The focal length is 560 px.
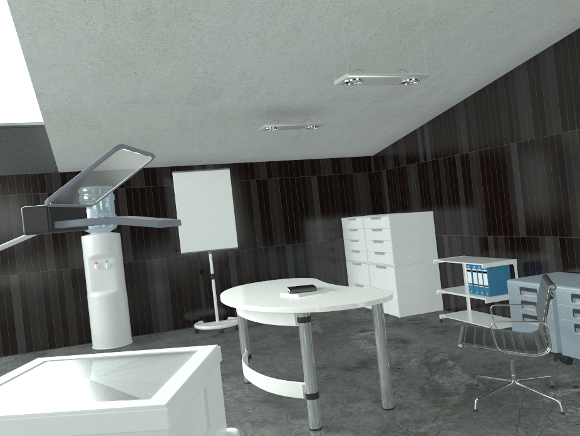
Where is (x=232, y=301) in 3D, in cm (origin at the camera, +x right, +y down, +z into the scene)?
(-39, 55, 371)

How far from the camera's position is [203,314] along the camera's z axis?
690 cm

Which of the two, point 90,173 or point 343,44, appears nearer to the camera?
point 90,173

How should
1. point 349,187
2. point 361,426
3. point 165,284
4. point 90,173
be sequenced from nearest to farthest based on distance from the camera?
1. point 90,173
2. point 361,426
3. point 165,284
4. point 349,187

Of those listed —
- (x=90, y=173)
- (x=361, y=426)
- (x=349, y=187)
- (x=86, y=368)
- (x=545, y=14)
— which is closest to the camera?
(x=90, y=173)

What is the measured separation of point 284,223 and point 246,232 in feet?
1.73

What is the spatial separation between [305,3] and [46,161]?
162 inches

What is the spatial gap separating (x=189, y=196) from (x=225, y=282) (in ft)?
4.04

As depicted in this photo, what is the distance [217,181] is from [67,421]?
548 cm

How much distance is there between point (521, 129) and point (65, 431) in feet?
15.8

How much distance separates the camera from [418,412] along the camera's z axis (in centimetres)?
345

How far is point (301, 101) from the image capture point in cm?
516

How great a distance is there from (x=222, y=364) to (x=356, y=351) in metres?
1.21

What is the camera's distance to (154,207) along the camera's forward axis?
6710 mm

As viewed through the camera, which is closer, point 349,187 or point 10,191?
point 10,191

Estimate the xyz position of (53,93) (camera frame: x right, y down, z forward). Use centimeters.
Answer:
(-179, -94, 424)

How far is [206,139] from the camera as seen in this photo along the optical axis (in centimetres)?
591

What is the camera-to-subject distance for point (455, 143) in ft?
19.5

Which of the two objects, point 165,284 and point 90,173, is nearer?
point 90,173

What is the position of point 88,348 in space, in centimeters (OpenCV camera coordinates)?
(-223, 144, 621)

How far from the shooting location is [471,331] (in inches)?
143

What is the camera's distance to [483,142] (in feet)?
18.1

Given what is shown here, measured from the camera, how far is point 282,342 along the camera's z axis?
221 inches
